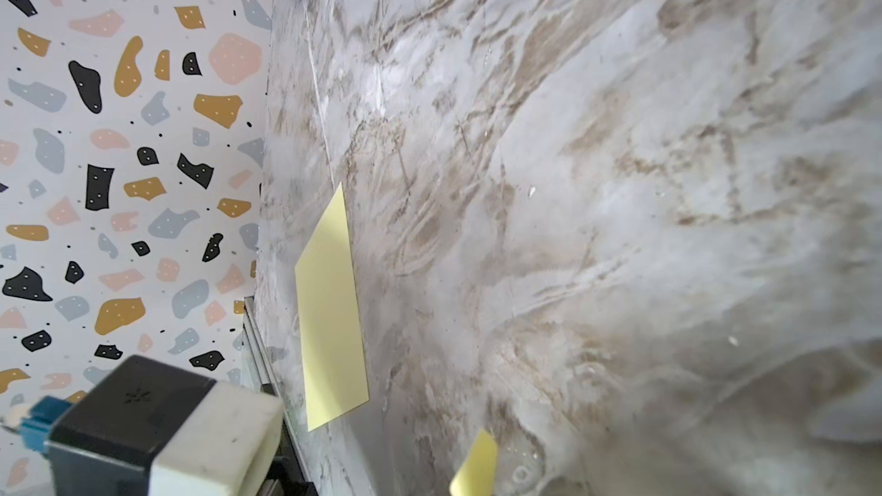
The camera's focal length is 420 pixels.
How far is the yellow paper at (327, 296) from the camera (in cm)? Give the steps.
Physical span ≈ 14.5 cm
Edges: (321, 216), (338, 416)
Span in pixels = √((338 − 321)² + (416 − 216)²) = 201 px
Distance = focal length × physical span / span in pixels = 420 × 14.5 / 201 = 30.3 cm
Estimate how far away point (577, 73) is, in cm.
13.0
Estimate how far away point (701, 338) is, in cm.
9.9
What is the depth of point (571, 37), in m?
0.13
